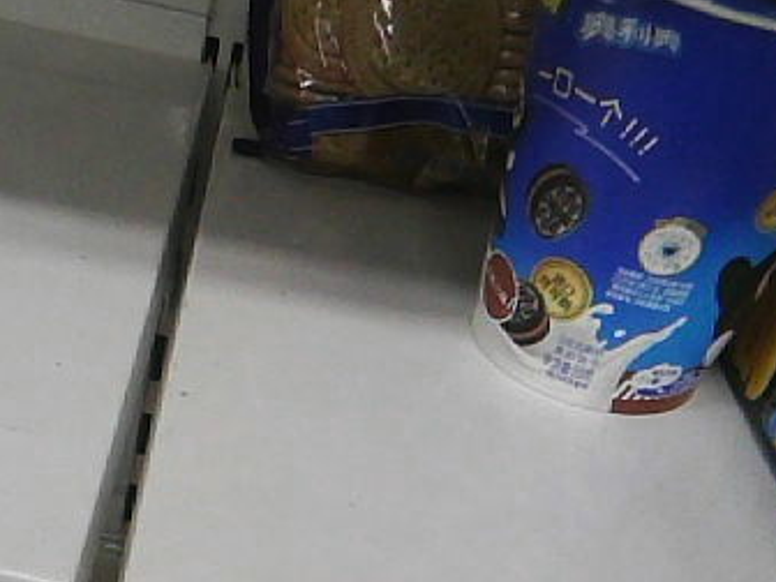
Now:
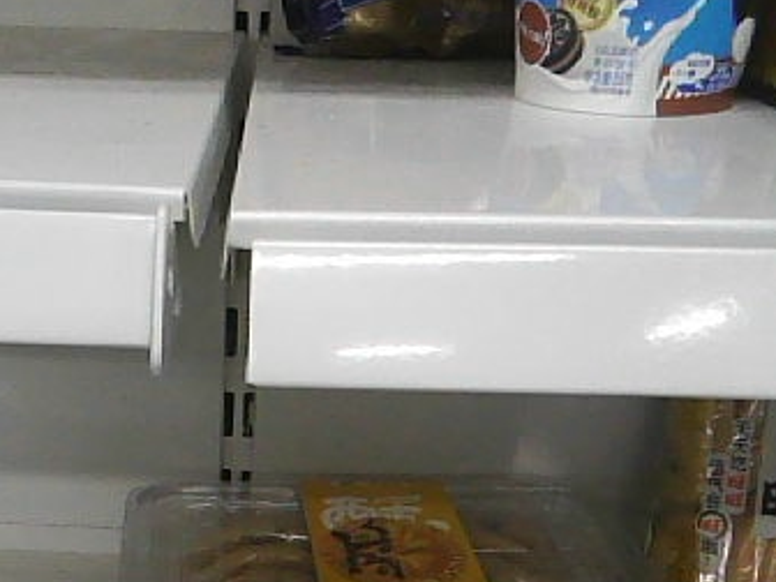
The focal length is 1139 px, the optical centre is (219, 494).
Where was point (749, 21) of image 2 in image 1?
[728, 334]
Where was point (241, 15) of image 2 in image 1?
[211, 42]
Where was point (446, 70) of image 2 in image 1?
[412, 229]
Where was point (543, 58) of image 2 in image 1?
[505, 321]
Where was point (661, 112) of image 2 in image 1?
[616, 409]
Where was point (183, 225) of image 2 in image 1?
out of view
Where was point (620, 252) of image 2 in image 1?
out of view
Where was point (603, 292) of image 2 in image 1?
out of view
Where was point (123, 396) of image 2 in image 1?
hidden
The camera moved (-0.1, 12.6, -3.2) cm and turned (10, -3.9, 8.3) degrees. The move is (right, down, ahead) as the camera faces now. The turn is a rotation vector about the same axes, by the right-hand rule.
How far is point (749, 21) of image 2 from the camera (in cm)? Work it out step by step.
Match in image 1: (728, 334)
Lens distortion: small
With the camera's turn undone = (728, 334) rotated by (-10, 3.9, -8.3) degrees = (801, 453)
Disparity in y = 453 - 21 = 432 px
Pixels from centre = 453 - 494 = -41 px
Depth = (focal length * move down - pixels from centre * move ahead) / disparity = (1139 * 12.6 - (-41) * (-3.2)) / 432 = (14351.4 - 131.2) / 432 = 14220.2 / 432 = 32.9 cm
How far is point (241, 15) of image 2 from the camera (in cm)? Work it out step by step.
Match in image 1: (211, 42)
Lens distortion: small
With the camera's turn undone = (211, 42) rotated by (-10, 3.9, -8.3) degrees = (239, 259)
Disparity in y = 259 - 15 = 244 px
Pixels from centre = 259 - 494 = -235 px
Depth = (focal length * move down - pixels from centre * move ahead) / disparity = (1139 * 12.6 - (-235) * (-3.2)) / 244 = (14351.4 - 752) / 244 = 13599.4 / 244 = 55.7 cm
